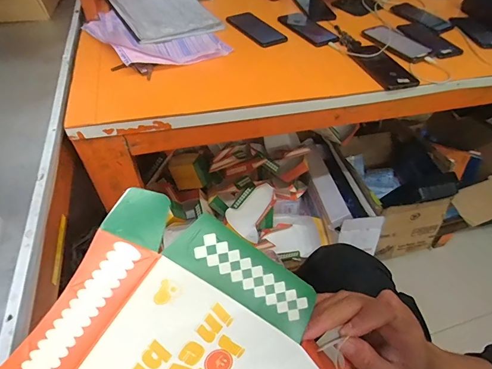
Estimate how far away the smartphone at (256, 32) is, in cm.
81.1
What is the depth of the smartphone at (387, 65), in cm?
71.2
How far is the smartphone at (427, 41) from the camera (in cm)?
81.5
